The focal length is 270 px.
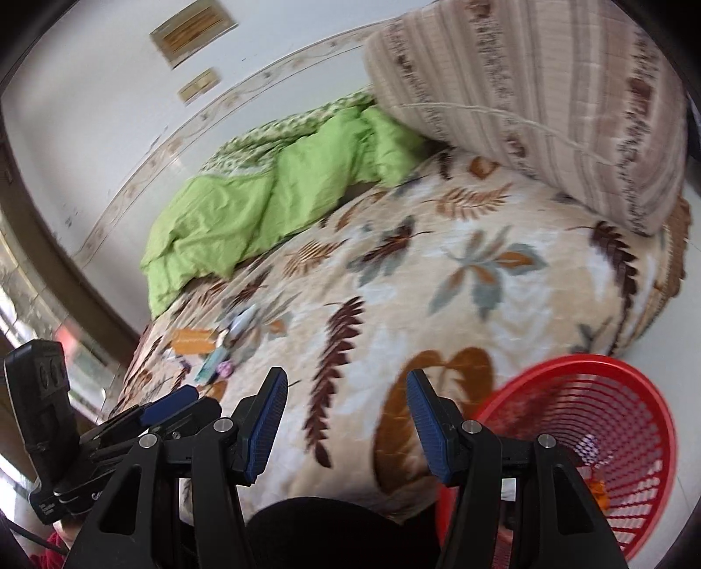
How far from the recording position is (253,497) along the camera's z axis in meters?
0.24

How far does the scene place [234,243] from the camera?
0.72m

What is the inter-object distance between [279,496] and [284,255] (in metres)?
0.55

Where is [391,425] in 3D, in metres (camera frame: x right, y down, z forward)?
(0.043, 0.116, 0.231)

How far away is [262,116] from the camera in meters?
0.83

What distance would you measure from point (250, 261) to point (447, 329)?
2.103ft

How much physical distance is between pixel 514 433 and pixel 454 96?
1.835ft

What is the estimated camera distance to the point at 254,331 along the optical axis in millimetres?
475

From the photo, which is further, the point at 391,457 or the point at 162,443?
the point at 391,457

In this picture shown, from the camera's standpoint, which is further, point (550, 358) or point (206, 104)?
point (206, 104)

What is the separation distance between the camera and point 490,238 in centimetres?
33.1

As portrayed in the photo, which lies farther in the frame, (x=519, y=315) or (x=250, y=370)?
(x=250, y=370)

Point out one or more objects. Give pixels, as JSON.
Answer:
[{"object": "red mesh basket", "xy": [614, 438]}]

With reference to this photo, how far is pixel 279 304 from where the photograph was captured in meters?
0.50

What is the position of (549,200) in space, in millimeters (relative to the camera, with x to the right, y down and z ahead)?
(323, -162, 315)

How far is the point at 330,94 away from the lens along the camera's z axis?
83.2 centimetres

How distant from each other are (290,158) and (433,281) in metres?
0.65

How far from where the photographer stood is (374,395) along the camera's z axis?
256mm
